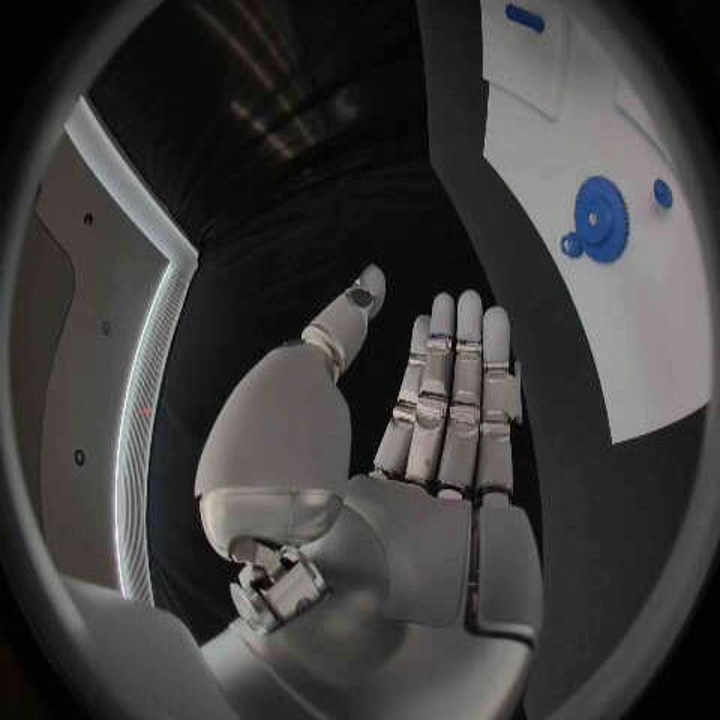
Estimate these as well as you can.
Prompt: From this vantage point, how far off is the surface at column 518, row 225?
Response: 232 millimetres

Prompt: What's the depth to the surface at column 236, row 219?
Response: 1099 millimetres

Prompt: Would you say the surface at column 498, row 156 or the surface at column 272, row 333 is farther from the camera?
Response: The surface at column 272, row 333

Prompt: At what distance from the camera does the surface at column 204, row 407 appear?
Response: 795 millimetres

